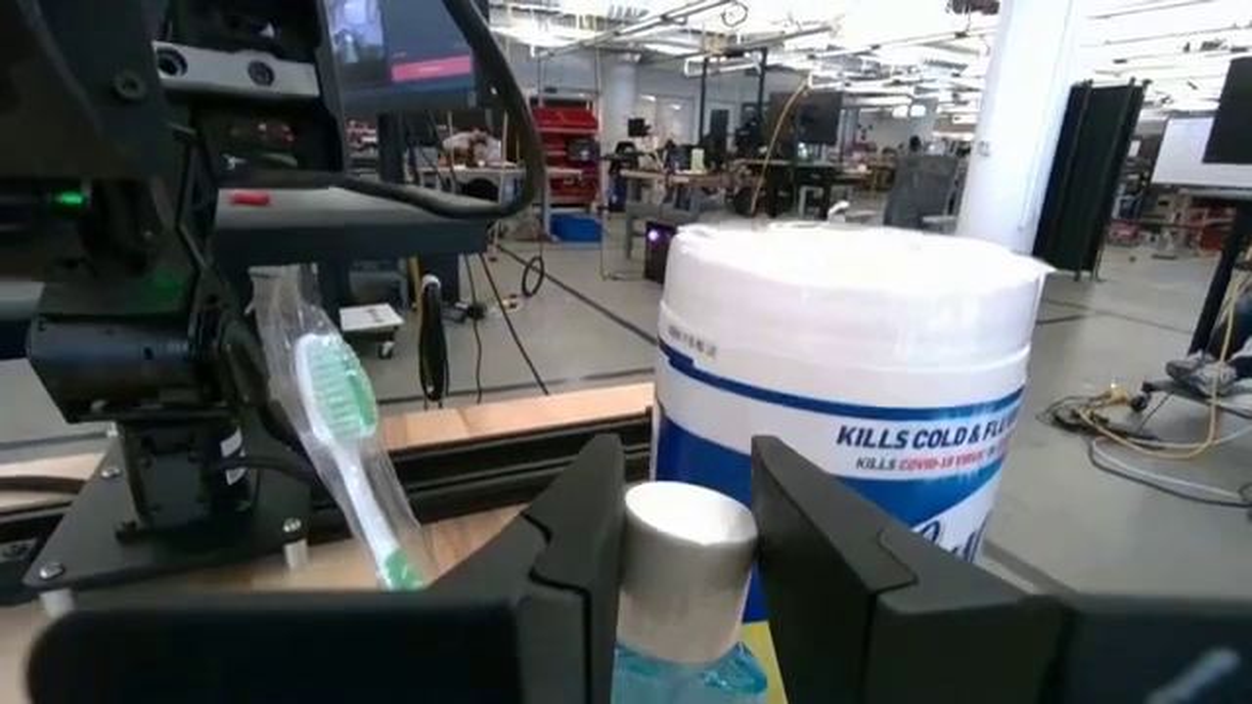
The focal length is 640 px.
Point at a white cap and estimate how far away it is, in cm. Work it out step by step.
Pixel: (689, 525)
Edge pixels: (681, 661), (693, 485)
Size in pixels = √((693 − 681)² + (661 − 485)²) = 176 px
Real size ≈ 2.6 cm
Distance from the camera = focal length × real size / size in pixels = 640 × 2.6 / 176 = 9.5 cm
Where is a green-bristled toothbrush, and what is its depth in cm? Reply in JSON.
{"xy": [333, 382], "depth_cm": 16.7}
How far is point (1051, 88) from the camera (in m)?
5.10
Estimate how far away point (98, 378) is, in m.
0.30
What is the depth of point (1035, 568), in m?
1.85
